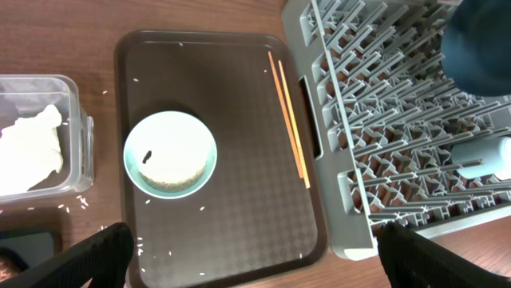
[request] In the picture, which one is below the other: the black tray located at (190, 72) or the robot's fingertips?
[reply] The robot's fingertips
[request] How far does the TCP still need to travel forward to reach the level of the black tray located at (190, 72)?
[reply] 37.3 cm
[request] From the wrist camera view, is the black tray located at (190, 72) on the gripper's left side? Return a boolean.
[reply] True
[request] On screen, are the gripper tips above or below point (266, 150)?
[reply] Below
